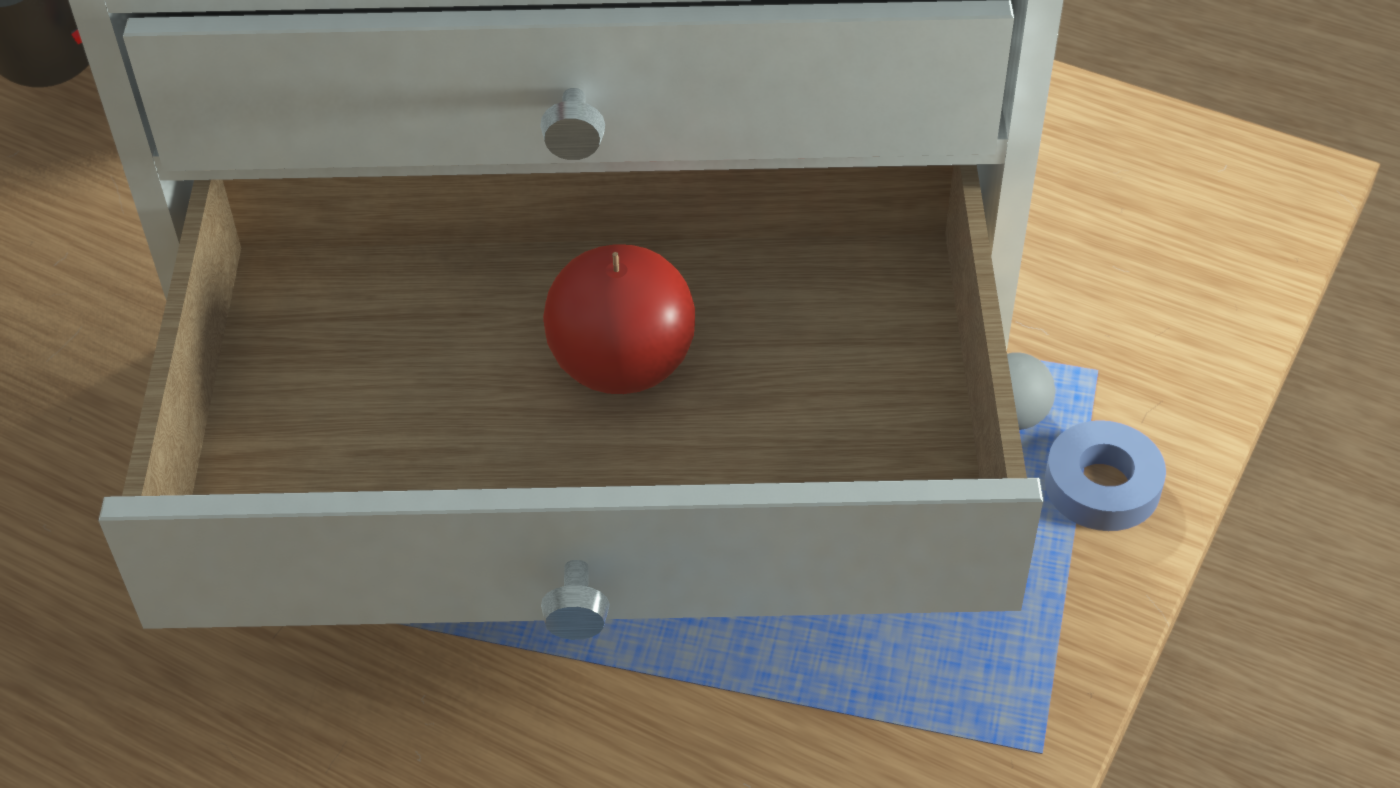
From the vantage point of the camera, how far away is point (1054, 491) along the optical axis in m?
1.116

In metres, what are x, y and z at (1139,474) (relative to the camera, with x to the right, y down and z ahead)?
(0.255, 0.047, 1.113)

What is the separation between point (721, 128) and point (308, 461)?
0.794 feet

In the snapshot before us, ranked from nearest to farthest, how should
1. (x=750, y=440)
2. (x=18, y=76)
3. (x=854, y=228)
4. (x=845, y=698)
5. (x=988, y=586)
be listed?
(x=988, y=586) → (x=750, y=440) → (x=854, y=228) → (x=845, y=698) → (x=18, y=76)

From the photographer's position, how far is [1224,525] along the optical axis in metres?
2.197

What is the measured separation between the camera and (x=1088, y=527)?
3.647 ft

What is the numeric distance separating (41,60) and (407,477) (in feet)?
1.879

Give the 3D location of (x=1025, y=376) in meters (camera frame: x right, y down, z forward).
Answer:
(0.191, -0.010, 1.128)

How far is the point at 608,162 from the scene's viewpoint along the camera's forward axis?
0.885 m

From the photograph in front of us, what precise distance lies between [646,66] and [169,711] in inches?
18.19

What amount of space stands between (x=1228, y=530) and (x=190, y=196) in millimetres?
1558

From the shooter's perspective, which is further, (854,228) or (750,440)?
(854,228)

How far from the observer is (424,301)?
37.23 inches

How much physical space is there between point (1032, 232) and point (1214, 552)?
1.012 metres

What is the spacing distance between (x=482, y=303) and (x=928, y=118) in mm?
241

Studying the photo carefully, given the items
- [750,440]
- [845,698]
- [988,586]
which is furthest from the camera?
[845,698]

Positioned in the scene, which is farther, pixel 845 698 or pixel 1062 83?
pixel 1062 83

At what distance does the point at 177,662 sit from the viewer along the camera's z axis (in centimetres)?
106.1

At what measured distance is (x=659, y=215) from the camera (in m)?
0.959

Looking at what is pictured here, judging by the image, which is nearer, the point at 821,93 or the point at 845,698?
the point at 821,93

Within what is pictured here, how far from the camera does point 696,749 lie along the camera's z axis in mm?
1021

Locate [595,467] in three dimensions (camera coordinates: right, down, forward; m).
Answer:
(-0.048, 0.034, 0.876)

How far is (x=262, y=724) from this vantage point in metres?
1.035
